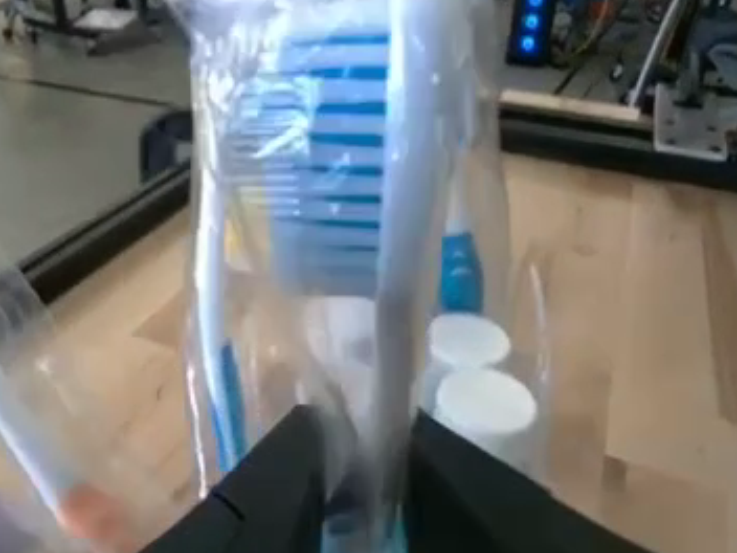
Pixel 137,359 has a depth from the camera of 312 mm.
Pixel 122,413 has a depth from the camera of 279 mm.
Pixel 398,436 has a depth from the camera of 99 mm.
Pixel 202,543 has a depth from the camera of 61 mm.
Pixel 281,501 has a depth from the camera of 71 mm.
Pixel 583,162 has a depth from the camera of 566 mm.
